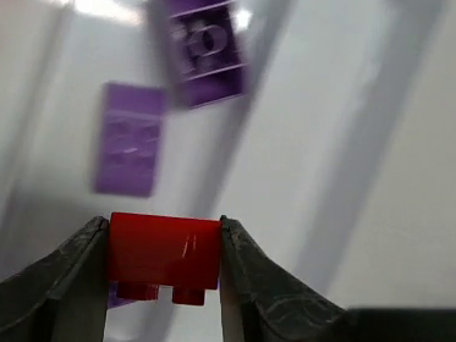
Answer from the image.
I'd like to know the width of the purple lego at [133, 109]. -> 31 millimetres
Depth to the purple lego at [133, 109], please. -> 252 millimetres
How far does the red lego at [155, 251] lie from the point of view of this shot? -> 134 millimetres
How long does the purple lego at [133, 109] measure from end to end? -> 58 millimetres
